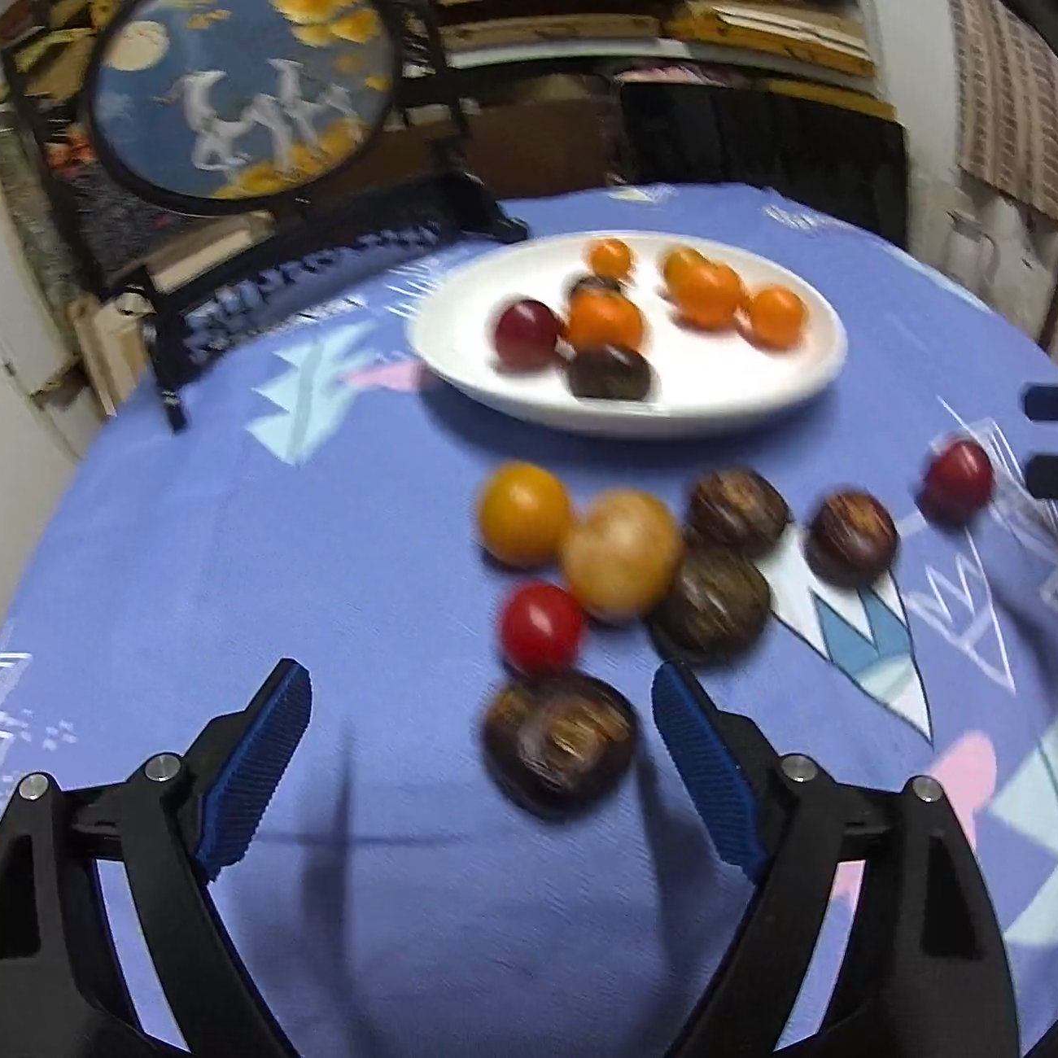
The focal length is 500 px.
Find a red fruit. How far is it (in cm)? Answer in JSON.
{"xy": [544, 622], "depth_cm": 14.6}
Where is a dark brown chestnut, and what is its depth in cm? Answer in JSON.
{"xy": [851, 545], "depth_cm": 14.3}
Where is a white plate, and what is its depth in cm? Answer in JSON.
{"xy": [715, 383], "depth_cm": 23.3}
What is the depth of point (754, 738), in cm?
7.8
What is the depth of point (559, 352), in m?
0.255
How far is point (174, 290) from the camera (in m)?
0.338
